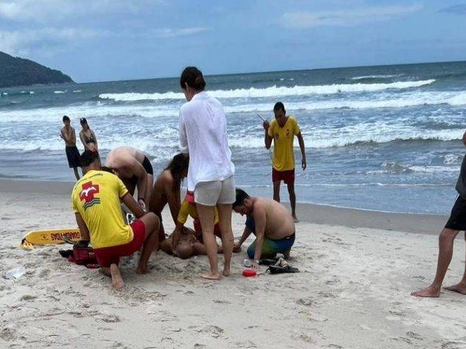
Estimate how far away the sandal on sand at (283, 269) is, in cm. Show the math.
Edge pixels: (267, 270), (298, 269)
Real size ≈ 26.9 cm
Size in the image = √((298 − 267)² + (270 − 269)²) = 31 px
Focal length ≈ 590 px
Distance from the camera = focal length × real size / size in the image = 590 × 26.9 / 31 = 512.0 cm
